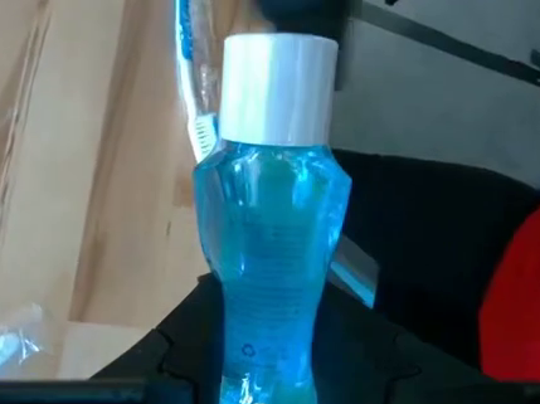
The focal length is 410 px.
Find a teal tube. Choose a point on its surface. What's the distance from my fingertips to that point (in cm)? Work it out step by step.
Where the fingertips would meet: at (262, 301), depth ≈ 11.0 cm
Teal tube: at (268, 272), depth ≈ 8.8 cm
Ahead = object depth - fingertip depth = 8.8 - 11.0 = -2.2 cm
Right of the fingertips ≈ -0.1 cm
Down from the fingertips ≈ -1.0 cm
Straight-line distance = √(ahead² + right² + down²) = √((-2.2)² + (-0.1)² + (-1.0)²) = 2.4 cm
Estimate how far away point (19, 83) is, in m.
0.21
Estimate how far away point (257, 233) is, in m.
0.09
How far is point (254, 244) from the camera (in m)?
0.09
